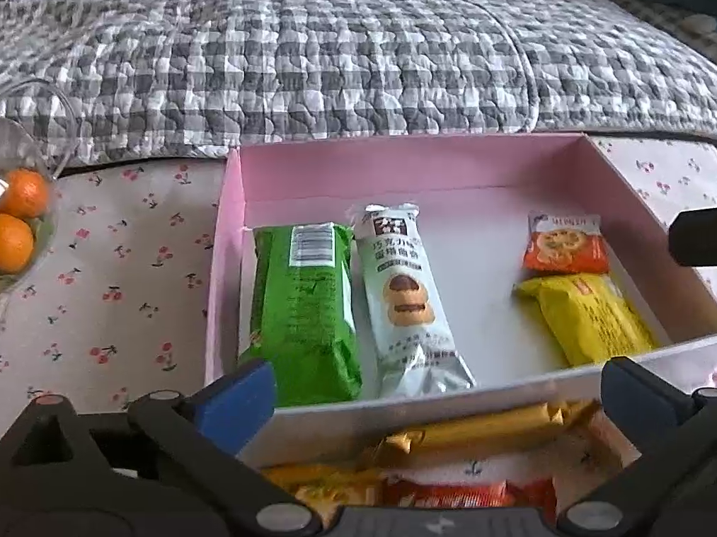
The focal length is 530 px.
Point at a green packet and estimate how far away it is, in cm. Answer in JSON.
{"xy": [301, 305], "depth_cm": 22.4}
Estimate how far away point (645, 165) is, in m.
0.43
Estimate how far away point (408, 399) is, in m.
0.19
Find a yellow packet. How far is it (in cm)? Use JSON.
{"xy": [591, 317], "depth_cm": 26.4}
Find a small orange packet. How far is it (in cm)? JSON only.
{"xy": [565, 243], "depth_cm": 31.3}
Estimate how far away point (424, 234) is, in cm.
33.8
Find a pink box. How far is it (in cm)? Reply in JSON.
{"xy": [415, 163], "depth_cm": 35.6}
